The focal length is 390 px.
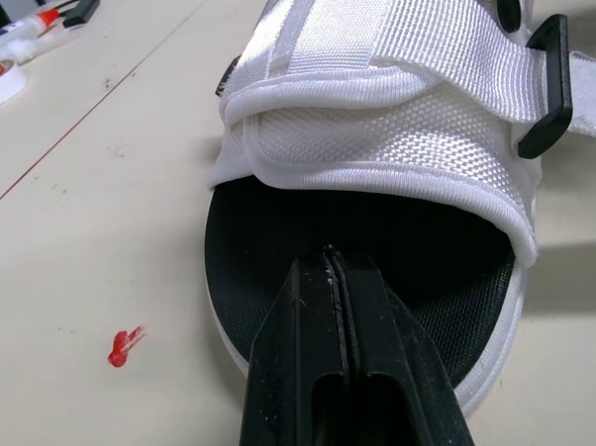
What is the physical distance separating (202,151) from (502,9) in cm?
14.1

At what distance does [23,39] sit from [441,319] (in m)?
0.56

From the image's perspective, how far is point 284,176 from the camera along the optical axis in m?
0.10

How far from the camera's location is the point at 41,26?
1.578 feet

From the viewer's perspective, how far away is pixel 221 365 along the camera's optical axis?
111 mm

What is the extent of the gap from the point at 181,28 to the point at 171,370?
1.118ft

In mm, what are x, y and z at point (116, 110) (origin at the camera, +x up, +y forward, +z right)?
(76, 261, -123)

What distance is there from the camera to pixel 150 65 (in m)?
0.31

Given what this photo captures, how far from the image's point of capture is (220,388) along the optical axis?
106 millimetres

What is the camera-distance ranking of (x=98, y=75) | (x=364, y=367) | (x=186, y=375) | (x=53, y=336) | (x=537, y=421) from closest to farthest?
(x=364, y=367), (x=537, y=421), (x=186, y=375), (x=53, y=336), (x=98, y=75)

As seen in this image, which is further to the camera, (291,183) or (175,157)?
(175,157)

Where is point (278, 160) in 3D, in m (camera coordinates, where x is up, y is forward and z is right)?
(0.016, 0.099, -0.005)

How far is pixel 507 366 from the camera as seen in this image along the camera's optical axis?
3.70 inches

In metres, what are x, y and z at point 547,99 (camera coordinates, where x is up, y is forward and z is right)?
(0.030, 0.094, 0.060)

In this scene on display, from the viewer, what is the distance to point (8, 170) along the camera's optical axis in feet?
0.78

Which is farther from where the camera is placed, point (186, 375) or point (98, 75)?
point (98, 75)

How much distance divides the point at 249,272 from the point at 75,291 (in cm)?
7.3

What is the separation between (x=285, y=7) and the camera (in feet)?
0.37

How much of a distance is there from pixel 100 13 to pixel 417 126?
54.0 cm

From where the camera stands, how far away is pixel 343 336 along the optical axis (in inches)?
2.39

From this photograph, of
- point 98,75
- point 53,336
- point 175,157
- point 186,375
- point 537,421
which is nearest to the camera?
point 537,421

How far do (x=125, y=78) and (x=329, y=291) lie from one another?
0.966 feet

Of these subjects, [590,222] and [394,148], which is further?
[590,222]
